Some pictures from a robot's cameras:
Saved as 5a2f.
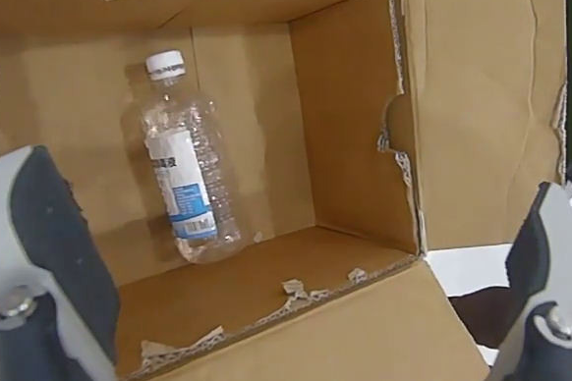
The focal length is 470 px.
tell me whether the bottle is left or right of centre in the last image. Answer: left
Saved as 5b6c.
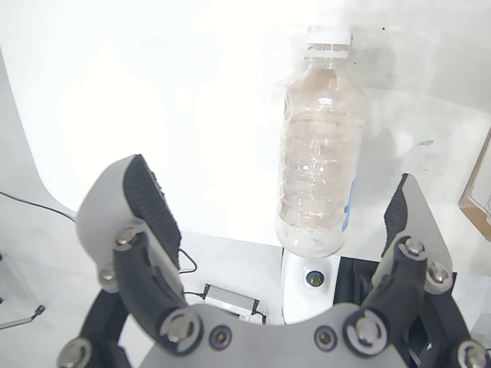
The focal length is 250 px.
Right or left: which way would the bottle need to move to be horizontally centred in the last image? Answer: left
